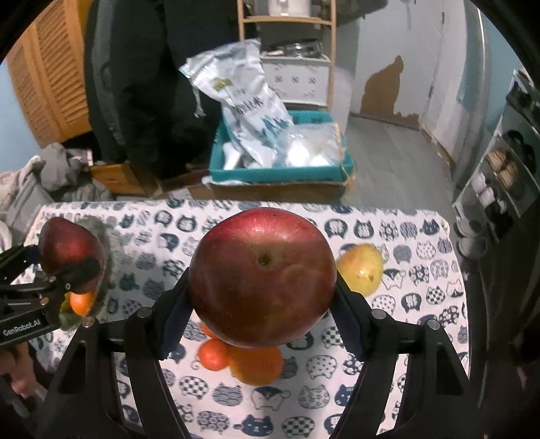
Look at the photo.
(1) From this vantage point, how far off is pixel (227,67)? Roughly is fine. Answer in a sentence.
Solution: The depth is 41 centimetres.
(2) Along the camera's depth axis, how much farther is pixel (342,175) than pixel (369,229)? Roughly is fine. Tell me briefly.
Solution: Approximately 15 centimetres.
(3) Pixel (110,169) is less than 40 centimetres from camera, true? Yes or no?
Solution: no
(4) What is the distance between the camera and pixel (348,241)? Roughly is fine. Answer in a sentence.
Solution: Pixel (348,241) sits about 32 centimetres away.
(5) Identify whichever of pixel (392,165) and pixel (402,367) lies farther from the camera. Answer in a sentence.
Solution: I think pixel (392,165).
